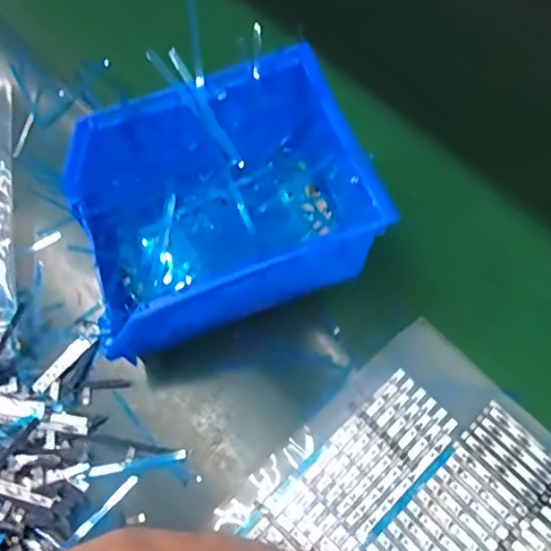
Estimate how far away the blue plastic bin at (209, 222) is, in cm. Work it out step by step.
Edge pixels: (102, 325), (397, 211)
Real size ≈ 16.0 cm
Apparent size = √((397 − 102)² + (325 − 211)²) = 316 px
Focal length ≈ 540 px
Distance from the camera = focal length × real size ÷ apparent size = 540 × 16.0 ÷ 316 = 27.3 cm
